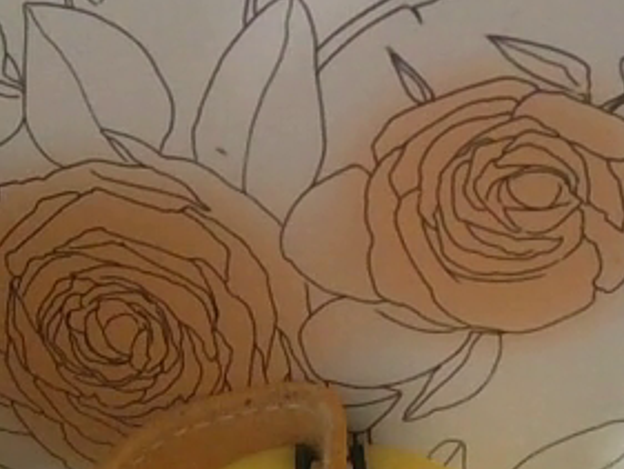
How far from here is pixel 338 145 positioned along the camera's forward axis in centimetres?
8.1

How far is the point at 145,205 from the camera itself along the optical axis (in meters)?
0.087

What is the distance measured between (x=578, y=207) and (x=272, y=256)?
0.030 metres

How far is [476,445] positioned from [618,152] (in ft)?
0.114

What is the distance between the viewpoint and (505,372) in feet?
0.291

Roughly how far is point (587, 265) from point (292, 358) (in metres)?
0.031

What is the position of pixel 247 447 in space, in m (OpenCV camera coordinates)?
(-0.007, 0.023, 0.096)

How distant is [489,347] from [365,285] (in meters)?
0.014

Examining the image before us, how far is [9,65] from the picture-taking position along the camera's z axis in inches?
3.26

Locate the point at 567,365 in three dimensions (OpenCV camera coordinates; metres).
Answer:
(0.025, 0.013, 0.088)

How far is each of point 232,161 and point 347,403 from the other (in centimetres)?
2.9

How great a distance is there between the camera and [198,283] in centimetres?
9.0

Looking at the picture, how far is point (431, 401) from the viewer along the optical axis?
92 mm

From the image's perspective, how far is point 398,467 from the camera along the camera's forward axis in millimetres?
88

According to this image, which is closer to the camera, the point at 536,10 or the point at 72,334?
the point at 536,10

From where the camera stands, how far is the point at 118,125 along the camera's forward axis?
0.084 meters

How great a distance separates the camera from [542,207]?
0.081m

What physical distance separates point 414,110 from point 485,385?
30mm

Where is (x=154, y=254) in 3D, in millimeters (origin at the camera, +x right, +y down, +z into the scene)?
(-16, 2, 89)
